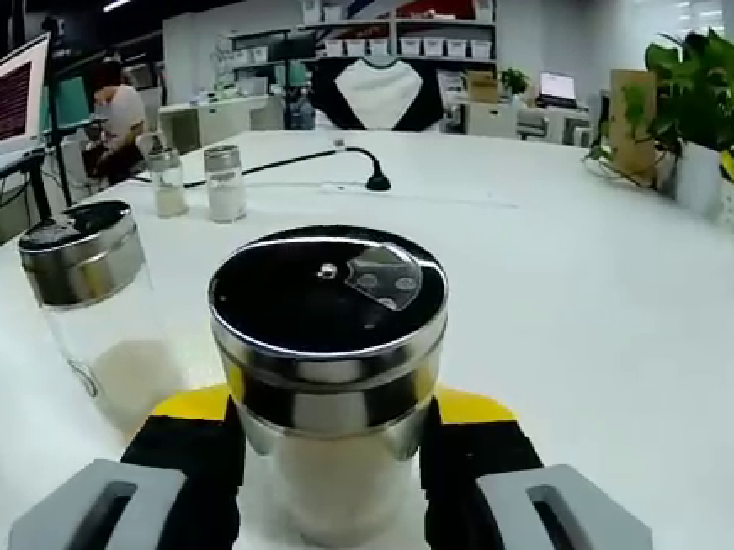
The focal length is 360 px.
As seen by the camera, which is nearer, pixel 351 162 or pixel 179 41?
pixel 351 162

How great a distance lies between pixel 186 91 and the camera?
4875 millimetres

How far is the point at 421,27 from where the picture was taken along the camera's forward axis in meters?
3.865

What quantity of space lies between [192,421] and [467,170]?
0.616m

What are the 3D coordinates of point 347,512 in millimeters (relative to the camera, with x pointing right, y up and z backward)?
(-4, -79, -99)

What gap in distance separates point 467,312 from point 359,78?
3.742 feet

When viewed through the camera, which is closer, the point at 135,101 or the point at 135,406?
the point at 135,406

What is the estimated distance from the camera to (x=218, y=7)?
409.2cm

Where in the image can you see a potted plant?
(706, 113)

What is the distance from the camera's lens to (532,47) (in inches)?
144.41

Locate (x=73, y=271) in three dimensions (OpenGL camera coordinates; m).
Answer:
(-0.100, -0.002, -0.091)

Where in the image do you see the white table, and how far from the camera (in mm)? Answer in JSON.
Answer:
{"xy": [606, 315], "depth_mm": 245}

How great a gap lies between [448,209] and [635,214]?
1.070 ft

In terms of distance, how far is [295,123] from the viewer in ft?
12.650

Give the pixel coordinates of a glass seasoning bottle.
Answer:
[327,475]

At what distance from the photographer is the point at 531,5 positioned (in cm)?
338.0

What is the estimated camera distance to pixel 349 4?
13.028 feet

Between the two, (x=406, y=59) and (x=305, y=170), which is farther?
(x=406, y=59)

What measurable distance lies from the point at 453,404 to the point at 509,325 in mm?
171

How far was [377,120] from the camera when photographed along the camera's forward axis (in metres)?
1.155

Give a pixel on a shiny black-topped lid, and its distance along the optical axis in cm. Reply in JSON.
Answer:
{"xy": [327, 303], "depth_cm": 7.3}
